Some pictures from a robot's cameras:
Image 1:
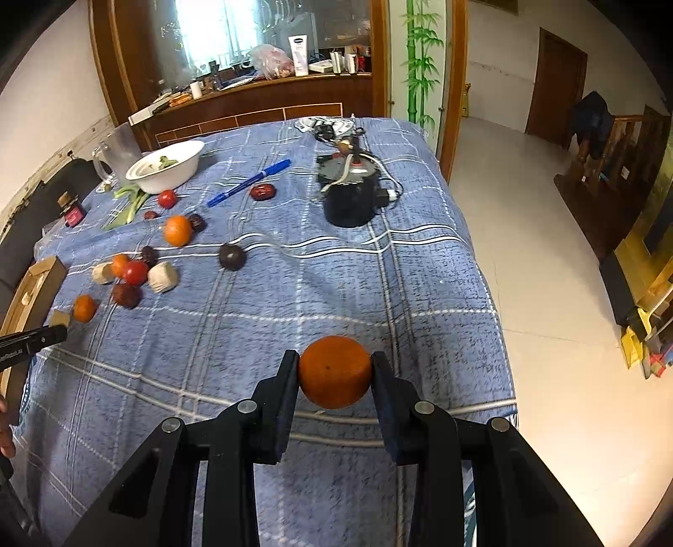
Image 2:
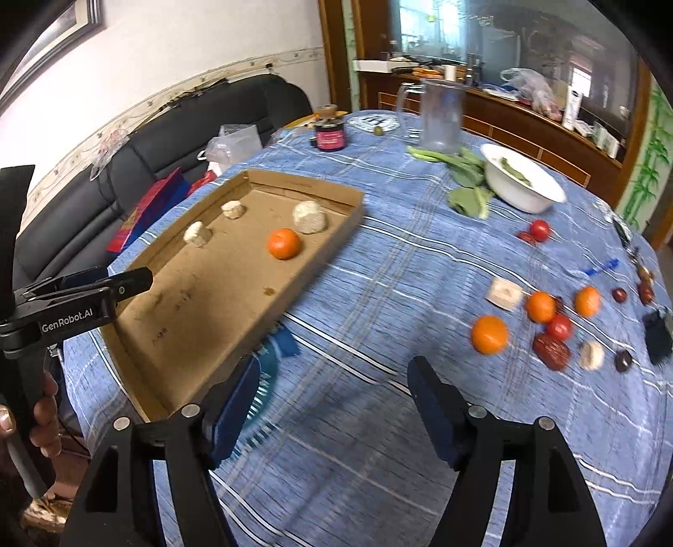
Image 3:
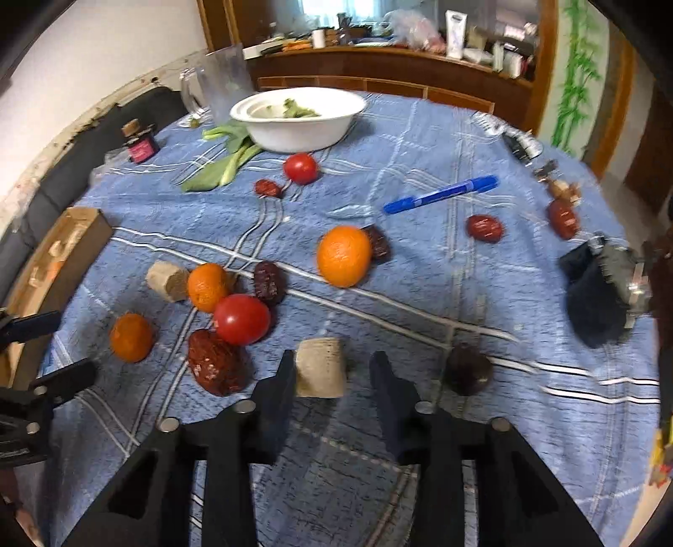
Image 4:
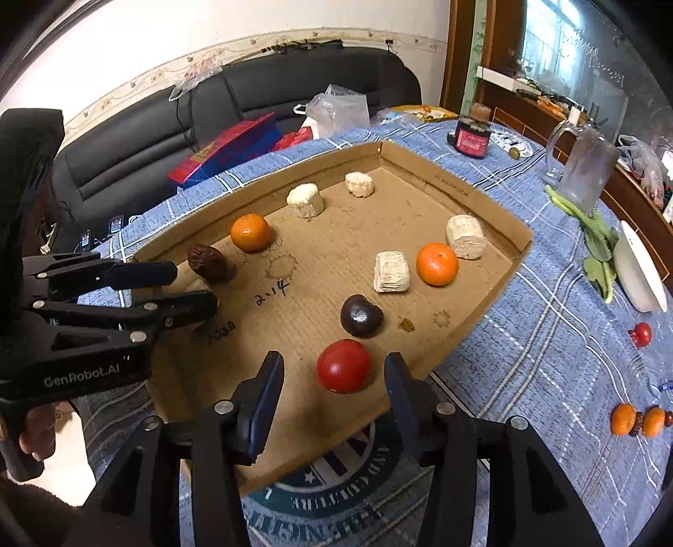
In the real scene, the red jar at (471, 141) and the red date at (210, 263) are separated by 15.5 inches, point to point.
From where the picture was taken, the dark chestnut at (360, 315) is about 6.2 inches away.
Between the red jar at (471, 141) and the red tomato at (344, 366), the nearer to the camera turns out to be the red tomato.
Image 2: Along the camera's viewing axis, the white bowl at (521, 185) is 10.0 inches out.
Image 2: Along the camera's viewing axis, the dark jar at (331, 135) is 16.1 inches out.
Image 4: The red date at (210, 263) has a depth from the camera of 7.3 inches.
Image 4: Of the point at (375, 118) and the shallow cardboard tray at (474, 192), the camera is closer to the shallow cardboard tray at (474, 192).
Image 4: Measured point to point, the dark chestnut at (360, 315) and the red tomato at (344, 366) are 1.4 inches apart.
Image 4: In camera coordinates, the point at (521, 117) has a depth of 25.2 inches.
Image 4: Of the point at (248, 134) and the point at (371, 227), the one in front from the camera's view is the point at (371, 227).
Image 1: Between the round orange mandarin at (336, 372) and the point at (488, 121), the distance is 173.0 inches.
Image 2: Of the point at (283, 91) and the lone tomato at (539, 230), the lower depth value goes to the lone tomato at (539, 230).
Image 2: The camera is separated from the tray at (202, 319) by 9.2 inches.
